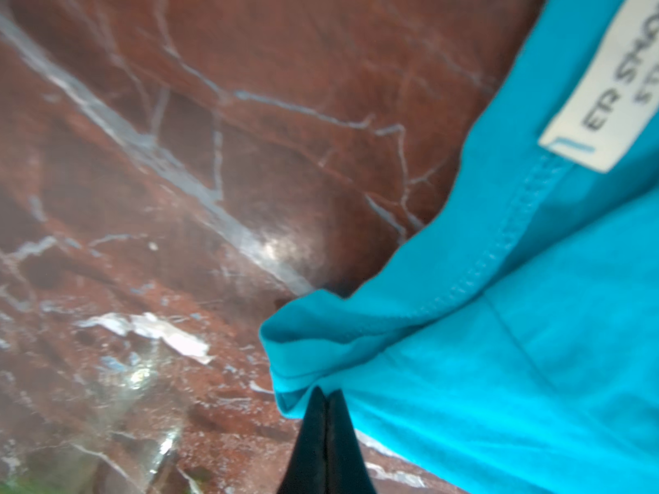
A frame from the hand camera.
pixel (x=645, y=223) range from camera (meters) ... 0.059
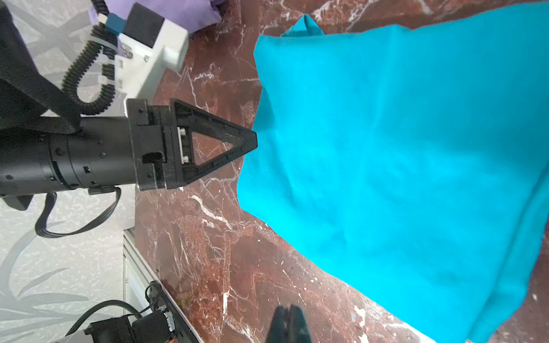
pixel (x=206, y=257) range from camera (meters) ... 0.389
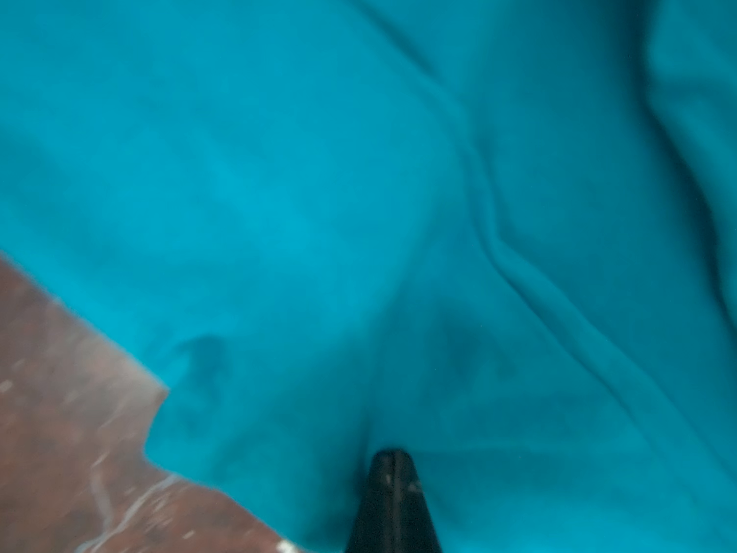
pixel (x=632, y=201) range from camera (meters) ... 0.078
